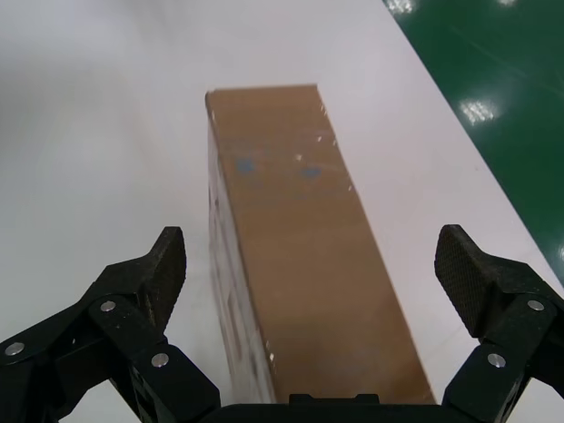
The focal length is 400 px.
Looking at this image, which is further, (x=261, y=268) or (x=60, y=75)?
(x=60, y=75)

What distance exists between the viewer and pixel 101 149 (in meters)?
0.438

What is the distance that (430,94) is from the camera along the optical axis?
0.520 m

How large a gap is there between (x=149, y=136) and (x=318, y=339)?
37.7 cm

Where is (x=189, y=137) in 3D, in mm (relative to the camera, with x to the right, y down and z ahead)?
(-106, -84, 454)

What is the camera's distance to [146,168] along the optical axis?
0.433m

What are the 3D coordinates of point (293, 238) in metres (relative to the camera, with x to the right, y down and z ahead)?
(0.004, 0.010, 0.150)

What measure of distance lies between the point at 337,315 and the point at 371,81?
1.451 ft

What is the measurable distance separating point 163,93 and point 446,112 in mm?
356

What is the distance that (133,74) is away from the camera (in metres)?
0.487

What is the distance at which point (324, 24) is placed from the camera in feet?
1.821

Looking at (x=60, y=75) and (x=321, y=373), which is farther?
(x=60, y=75)

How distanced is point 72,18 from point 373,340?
0.573 m

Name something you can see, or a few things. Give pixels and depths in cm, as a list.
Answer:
- box (291, 159): 16.5 cm

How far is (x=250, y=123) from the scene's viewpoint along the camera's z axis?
0.171 metres

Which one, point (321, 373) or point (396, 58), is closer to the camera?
point (321, 373)

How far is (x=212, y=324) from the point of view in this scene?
1.205 feet

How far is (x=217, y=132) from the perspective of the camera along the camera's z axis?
0.168 m
